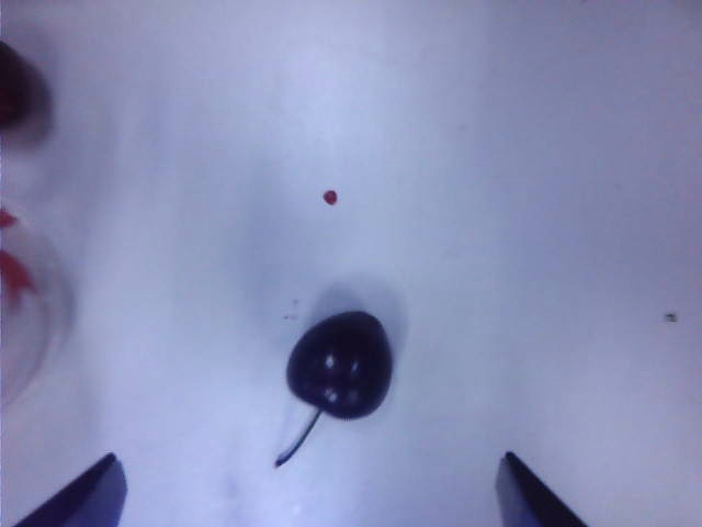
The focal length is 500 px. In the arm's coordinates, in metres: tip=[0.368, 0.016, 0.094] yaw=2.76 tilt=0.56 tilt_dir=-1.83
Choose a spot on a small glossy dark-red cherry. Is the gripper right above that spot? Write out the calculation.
Small glossy dark-red cherry: pixel (341, 365)
Spot straight below the gripper: (338, 398)
Gap right in the image ~ 0.001 m
Gap up in the image ~ 0.009 m
Image right, in the arm's axes = (cos(yaw), sin(yaw)) = (cos(2.76), sin(2.76)) = (-0.928, 0.372)
Image up, in the arm's axes = (-sin(yaw), cos(yaw)) = (-0.372, -0.928)
Move = gap right * image right + gap up * image up = 0.001 * (-0.928, 0.372) + 0.009 * (-0.372, -0.928) = (-0.004, -0.008) m
Goal = tip + move = (0.368, 0.016) + (-0.004, -0.008) = (0.364, 0.008) m
Length of the move = sqrt((-0.004)**2 + (-0.008)**2) = 0.009 m
Lined up (within 0.02 m)? 0.009 < 0.02, so yes
